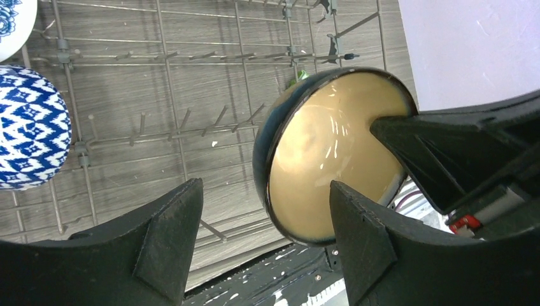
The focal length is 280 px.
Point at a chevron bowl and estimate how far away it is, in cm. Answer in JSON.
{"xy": [34, 115], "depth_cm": 22.2}
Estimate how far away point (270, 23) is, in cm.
46.4
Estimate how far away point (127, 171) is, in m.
0.355
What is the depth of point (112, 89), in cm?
34.9
